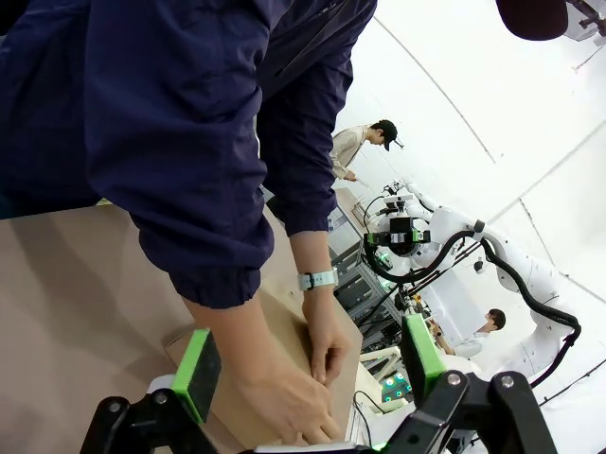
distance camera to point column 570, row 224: 338.9 cm.
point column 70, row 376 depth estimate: 26.6 cm.
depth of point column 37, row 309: 27.4 cm.
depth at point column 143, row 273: 45.4 cm.
